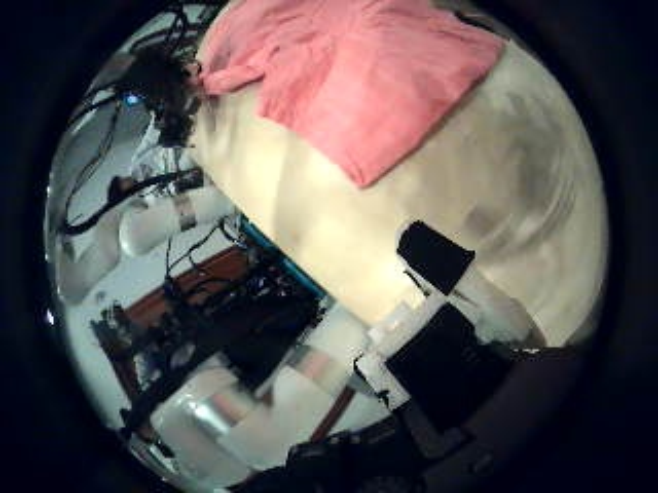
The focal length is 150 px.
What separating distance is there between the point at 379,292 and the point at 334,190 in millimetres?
141

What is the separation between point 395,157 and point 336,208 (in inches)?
3.35

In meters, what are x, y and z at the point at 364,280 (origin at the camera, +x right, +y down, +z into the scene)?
(0.053, 0.050, 0.196)

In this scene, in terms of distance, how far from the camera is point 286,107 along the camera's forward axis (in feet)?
0.423

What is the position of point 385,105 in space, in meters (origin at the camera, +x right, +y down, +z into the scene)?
(0.051, -0.113, 0.095)

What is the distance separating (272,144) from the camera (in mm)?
187

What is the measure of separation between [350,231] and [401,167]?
0.088 metres

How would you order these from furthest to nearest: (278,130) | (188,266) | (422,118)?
1. (188,266)
2. (278,130)
3. (422,118)

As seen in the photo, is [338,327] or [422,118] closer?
[422,118]

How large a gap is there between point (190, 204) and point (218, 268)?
1428 millimetres

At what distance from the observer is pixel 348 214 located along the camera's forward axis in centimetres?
17.1

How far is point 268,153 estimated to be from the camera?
197mm

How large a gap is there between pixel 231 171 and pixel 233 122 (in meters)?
0.099

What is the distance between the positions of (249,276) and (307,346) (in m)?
0.205

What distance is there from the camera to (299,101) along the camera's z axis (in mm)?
130

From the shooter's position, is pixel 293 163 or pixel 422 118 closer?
pixel 422 118

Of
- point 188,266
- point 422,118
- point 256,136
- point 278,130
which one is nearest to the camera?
point 422,118

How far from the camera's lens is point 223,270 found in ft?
4.735

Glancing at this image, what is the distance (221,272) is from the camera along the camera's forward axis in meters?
1.418

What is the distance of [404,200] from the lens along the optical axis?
131 millimetres

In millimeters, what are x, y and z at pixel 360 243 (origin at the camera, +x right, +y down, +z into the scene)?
(43, 1, 177)

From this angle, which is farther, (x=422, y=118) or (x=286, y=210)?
(x=286, y=210)

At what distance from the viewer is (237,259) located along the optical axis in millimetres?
1592
